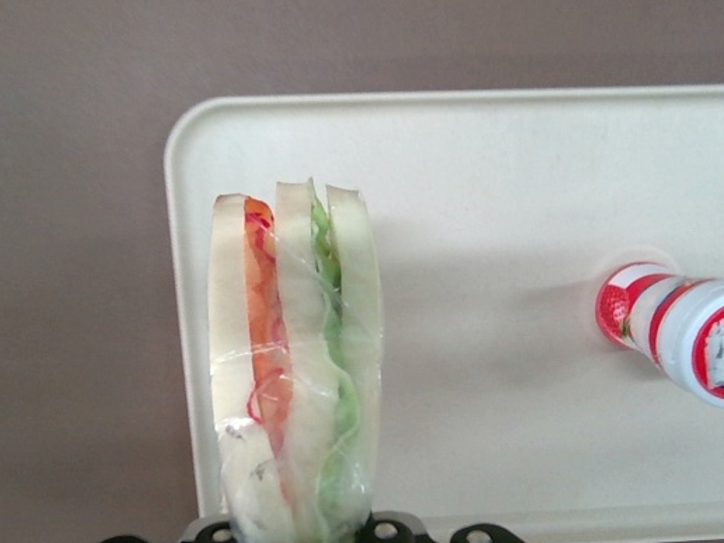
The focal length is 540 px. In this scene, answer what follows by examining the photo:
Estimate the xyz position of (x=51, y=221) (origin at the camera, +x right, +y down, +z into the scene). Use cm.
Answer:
(-16.6, -2.7, 28.5)

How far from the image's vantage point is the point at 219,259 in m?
0.124

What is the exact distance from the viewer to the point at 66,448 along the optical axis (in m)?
0.306

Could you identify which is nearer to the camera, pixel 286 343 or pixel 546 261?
pixel 286 343

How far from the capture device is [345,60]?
28.2 cm

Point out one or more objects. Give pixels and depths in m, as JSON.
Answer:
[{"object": "small red-and-white cup", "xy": [698, 337], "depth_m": 0.231}, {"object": "sandwich", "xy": [294, 381], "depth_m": 0.111}, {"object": "cream tray", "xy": [495, 157], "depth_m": 0.294}]

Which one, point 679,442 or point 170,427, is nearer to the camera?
point 170,427

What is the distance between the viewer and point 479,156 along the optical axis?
0.293m

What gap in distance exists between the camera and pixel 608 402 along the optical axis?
0.323 m

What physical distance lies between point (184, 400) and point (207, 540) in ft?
0.684

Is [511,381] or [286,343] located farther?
[511,381]

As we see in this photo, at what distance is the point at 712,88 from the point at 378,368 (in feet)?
0.907

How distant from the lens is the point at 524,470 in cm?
32.7

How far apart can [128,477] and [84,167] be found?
0.180 m

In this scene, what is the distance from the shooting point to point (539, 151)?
29.5 centimetres

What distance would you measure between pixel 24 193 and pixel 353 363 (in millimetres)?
249

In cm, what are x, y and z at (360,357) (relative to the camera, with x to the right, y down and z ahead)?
(0.0, 1.9, 11.7)

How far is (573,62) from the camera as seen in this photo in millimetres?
291
